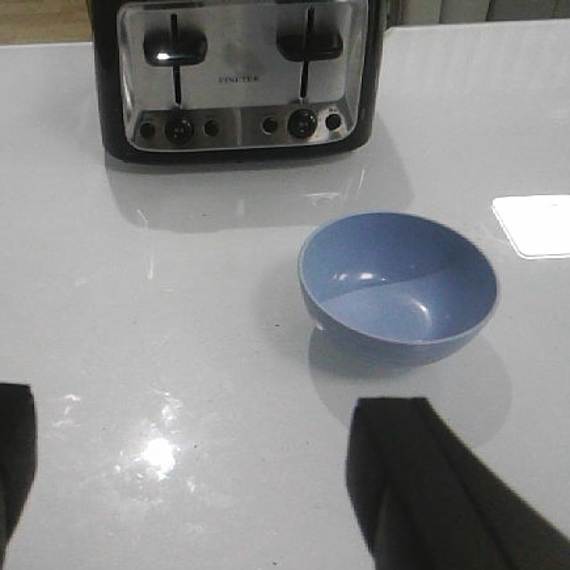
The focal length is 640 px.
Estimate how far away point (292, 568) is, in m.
0.361
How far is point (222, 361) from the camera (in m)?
0.469
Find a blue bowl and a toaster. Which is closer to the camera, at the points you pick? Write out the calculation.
Blue bowl: pixel (401, 291), depth ≈ 50.0 cm
Toaster: pixel (206, 79), depth ≈ 58.1 cm
Comparison: 50.0 < 58.1
Answer: blue bowl
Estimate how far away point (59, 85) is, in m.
0.782
